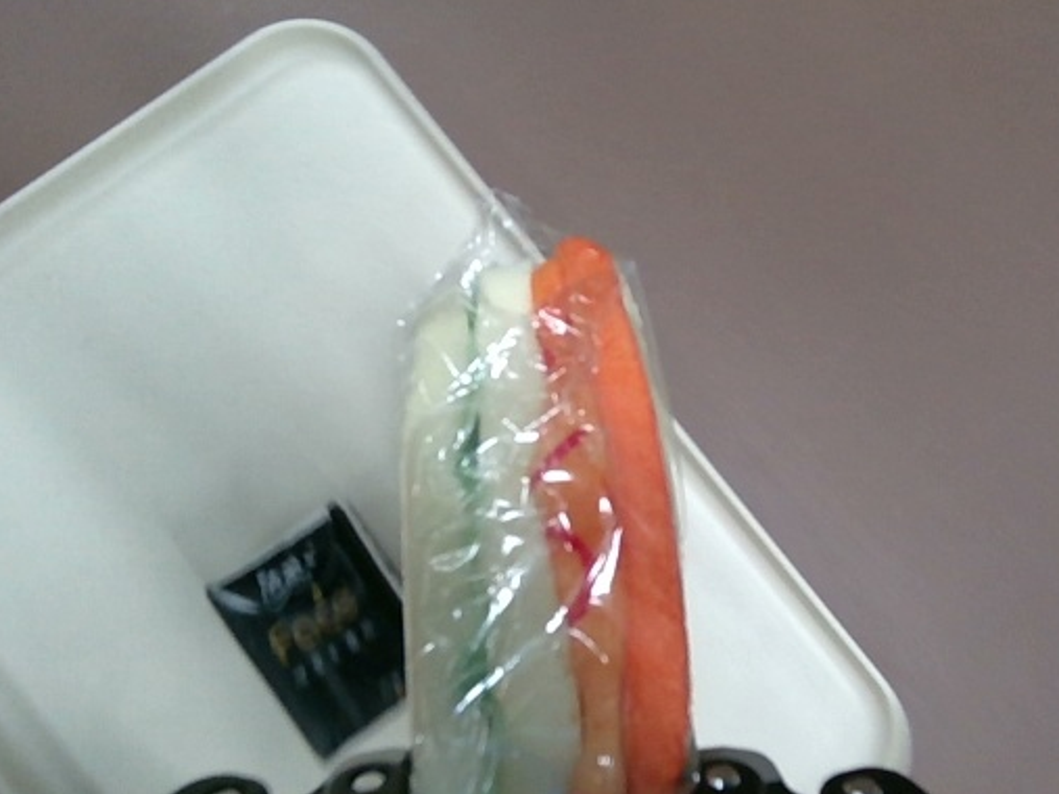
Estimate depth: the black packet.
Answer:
276 mm
